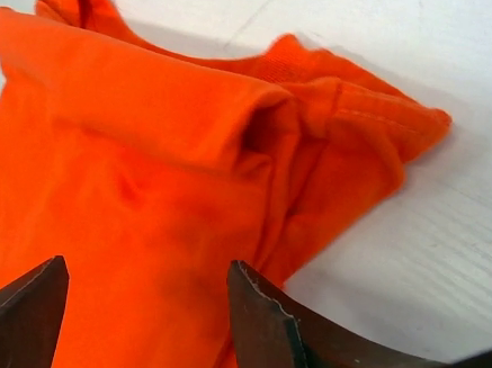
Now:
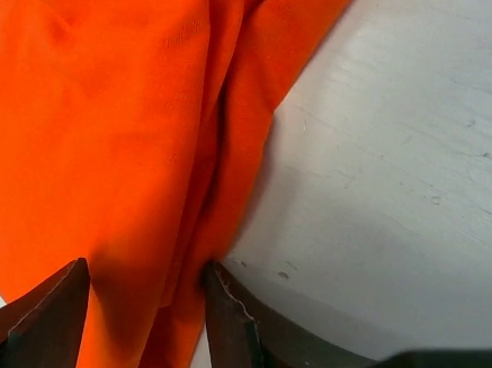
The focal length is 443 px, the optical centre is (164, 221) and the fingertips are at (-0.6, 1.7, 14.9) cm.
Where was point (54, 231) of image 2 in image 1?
[101, 343]
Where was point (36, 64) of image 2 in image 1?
[98, 204]
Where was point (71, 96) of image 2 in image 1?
[130, 240]
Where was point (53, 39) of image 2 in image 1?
[120, 193]
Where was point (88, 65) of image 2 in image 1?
[152, 224]
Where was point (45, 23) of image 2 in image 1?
[114, 178]
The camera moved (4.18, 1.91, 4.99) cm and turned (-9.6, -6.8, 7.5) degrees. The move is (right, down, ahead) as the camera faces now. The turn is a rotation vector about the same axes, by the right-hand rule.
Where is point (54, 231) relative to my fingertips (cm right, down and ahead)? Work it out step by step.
Same point in image 1: (101, 343)
Lens distortion: small
Corrected for the turn = (101, 343) rotated by (9.6, 6.8, -7.5) degrees = (166, 269)
Parallax in x = 166 - 54 = 112 px
Pixels from centre = 166 - 164 = 2 px
Depth = (focal length * move right - pixels from centre * move ahead) / parallax = (443 * 4.18 - 2 * 4.99) / 112 = (1851.74 - 9.98) / 112 = 1841.76 / 112 = 16.4 cm
Right of the camera = (x - centre x) * depth / focal length = (54 - 164) * 16.4 / 443 = -4.1 cm
Down from the camera = (y - centre y) * depth / focal length = (231 - 221) * 16.4 / 443 = 0.4 cm
Offset = (right, down, depth) - fingertips = (-4.1, 0.4, 16.4) - (-0.6, 1.7, 14.9) = (-3.5, -1.3, 1.5) cm
Between the fingers? no
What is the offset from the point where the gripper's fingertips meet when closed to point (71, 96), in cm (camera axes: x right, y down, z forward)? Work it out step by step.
Same point in image 1: (130, 240)
Lens distortion: small
Corrected for the turn = (130, 240) rotated by (9.6, 6.8, -7.5) degrees = (180, 166)
Parallax in x = 180 - 71 = 109 px
Pixels from centre = 180 - 164 = 16 px
Depth = (focal length * move right - pixels from centre * move ahead) / parallax = (443 * 4.18 - 16 * 4.99) / 109 = (1851.74 - 79.84) / 109 = 1771.9 / 109 = 16.3 cm
Right of the camera = (x - centre x) * depth / focal length = (71 - 164) * 16.3 / 443 = -3.4 cm
Down from the camera = (y - centre y) * depth / focal length = (96 - 221) * 16.3 / 443 = -4.6 cm
Offset = (right, down, depth) - fingertips = (-3.4, -4.6, 16.3) - (-0.6, 1.7, 14.9) = (-2.8, -6.3, 1.4) cm
Between the fingers? no
